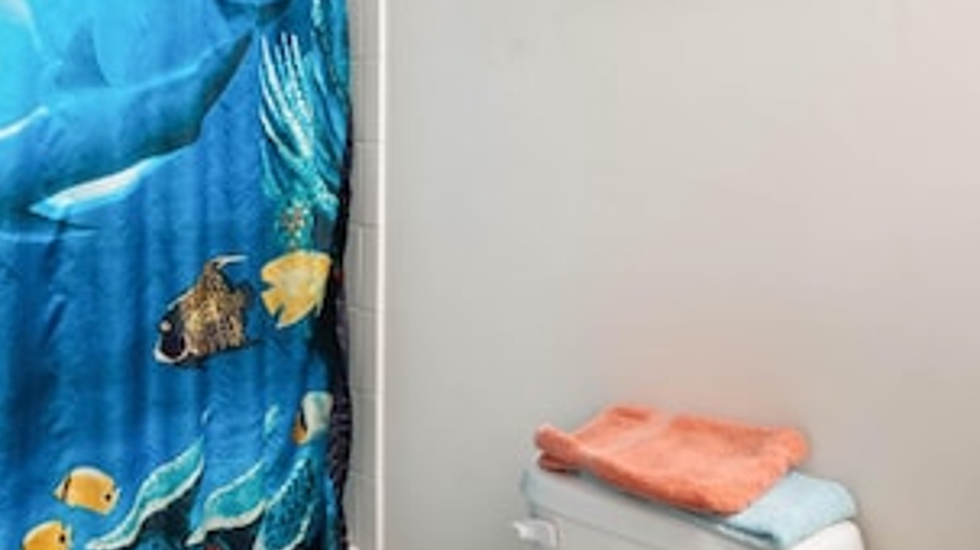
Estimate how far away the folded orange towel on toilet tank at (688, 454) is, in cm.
143.4
